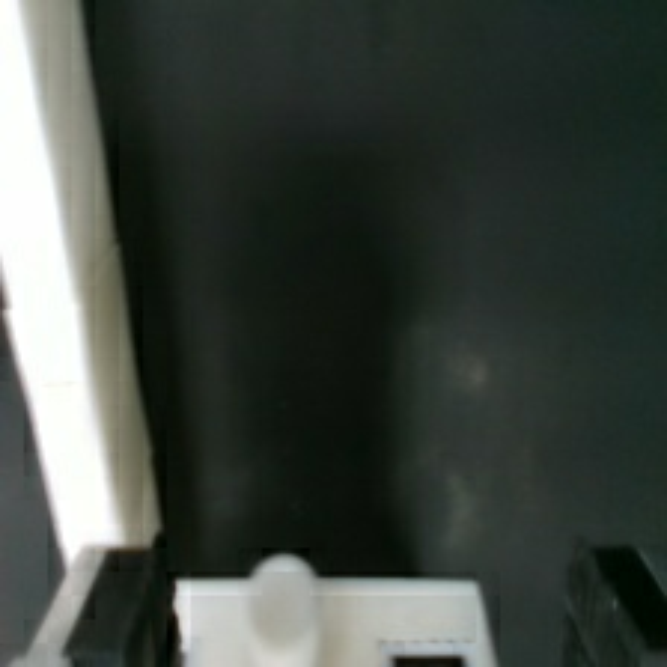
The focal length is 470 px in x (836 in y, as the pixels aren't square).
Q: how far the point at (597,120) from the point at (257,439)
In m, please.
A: 0.138
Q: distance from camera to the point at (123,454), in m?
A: 0.166
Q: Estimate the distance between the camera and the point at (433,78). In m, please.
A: 0.154
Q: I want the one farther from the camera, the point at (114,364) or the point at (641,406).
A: point at (641,406)
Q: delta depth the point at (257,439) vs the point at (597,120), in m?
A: 0.029
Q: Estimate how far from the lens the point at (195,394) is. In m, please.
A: 0.181
